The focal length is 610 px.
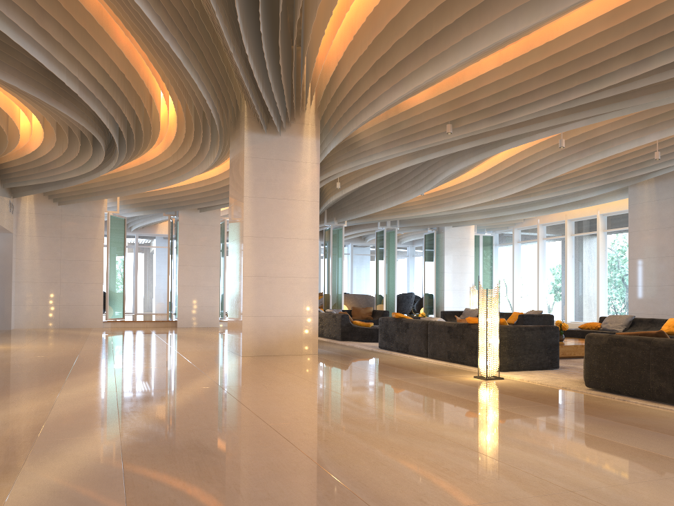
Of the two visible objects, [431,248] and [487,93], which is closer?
[487,93]

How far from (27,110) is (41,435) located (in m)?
8.55

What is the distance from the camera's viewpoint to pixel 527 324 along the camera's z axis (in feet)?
45.4

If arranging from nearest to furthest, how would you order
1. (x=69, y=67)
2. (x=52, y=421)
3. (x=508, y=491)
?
(x=508, y=491) → (x=52, y=421) → (x=69, y=67)

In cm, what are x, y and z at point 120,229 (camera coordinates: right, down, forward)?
(-663, -71, 1899)

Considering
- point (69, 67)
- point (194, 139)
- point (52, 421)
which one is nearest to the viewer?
point (52, 421)

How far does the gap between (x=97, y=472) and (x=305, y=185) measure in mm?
7273

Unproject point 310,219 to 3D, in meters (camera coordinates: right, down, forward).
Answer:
(-0.44, -0.55, 10.03)

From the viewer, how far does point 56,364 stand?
326 inches

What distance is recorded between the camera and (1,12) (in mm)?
6202

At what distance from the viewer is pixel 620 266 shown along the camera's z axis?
17.6 metres

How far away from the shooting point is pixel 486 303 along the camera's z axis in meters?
7.13

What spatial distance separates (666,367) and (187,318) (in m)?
15.3

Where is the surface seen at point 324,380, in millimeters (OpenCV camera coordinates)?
(-139, 1426, 6812)

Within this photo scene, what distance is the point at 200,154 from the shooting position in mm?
12369

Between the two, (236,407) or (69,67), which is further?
(69,67)

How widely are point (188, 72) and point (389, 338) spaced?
5.36m

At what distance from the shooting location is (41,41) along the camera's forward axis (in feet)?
22.1

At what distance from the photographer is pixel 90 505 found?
2.66 metres

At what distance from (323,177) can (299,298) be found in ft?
14.1

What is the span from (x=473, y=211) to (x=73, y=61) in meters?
14.1

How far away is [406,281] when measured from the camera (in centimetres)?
2979
